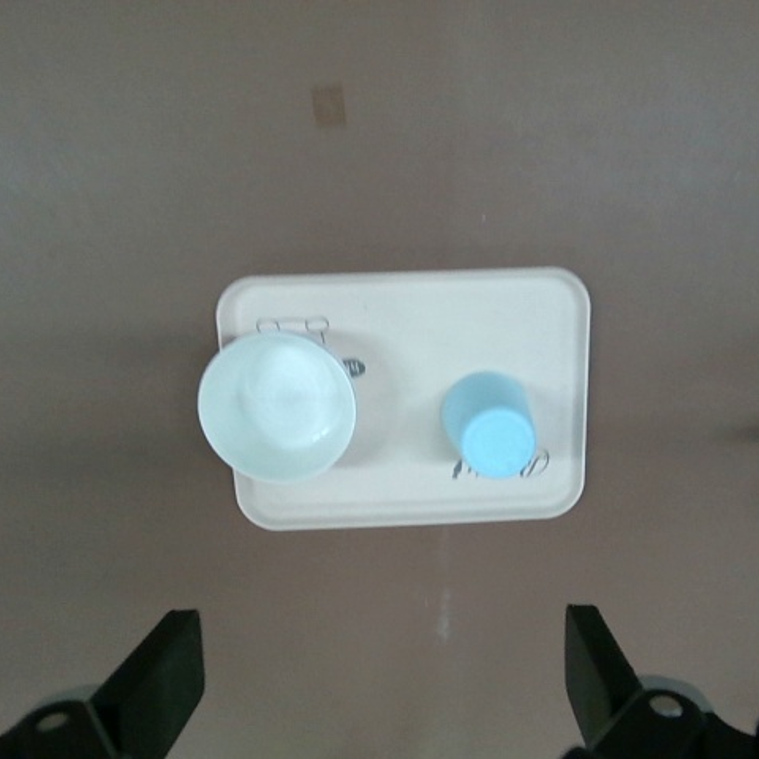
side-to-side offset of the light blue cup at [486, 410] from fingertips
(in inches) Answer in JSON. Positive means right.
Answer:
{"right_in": 2.1}
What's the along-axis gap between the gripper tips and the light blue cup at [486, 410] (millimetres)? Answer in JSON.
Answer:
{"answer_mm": 285}
